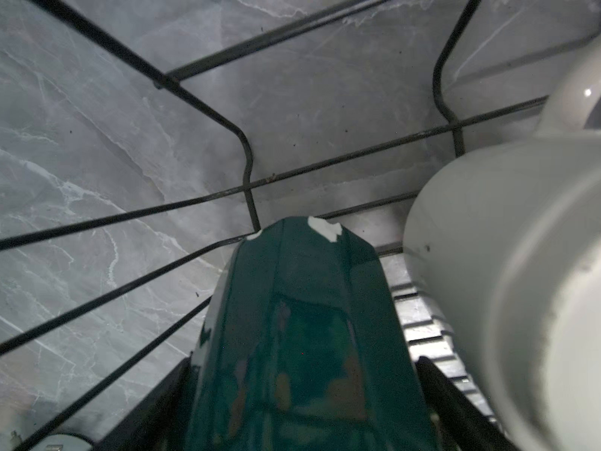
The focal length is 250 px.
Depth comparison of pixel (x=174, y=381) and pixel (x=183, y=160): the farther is pixel (x=183, y=160).
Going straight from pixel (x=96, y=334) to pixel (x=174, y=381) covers 0.18 m.
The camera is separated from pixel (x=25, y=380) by 0.22 m.
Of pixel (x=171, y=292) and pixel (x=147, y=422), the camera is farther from pixel (x=171, y=292).
